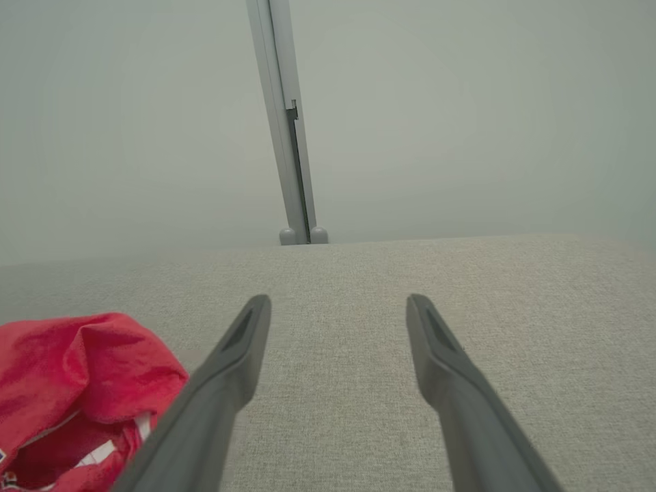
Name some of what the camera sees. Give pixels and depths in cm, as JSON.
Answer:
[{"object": "garment", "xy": [31, 369], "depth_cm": 16.2}]

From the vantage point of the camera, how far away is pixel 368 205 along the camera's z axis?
0.746 metres

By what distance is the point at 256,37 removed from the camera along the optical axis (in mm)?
612

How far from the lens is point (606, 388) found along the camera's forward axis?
8.57 inches

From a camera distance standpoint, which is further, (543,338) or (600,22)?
(600,22)

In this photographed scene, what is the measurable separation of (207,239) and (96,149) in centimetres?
29.2

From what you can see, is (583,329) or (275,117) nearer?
(583,329)

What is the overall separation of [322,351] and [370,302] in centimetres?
7.7

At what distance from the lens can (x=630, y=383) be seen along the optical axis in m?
0.219

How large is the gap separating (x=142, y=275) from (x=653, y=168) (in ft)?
2.988

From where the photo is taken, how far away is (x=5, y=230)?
0.858 m

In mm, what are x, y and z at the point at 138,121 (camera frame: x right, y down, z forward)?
(-381, -248, 698)

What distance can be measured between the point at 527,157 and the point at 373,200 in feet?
1.010

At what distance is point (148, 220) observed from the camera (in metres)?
0.811

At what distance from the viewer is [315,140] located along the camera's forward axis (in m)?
0.688

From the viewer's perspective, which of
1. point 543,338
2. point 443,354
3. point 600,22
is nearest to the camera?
point 443,354

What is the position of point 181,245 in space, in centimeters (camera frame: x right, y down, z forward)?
(-35.6, 0.0, 82.6)

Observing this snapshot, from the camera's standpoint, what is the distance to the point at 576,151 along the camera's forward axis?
2.109 ft
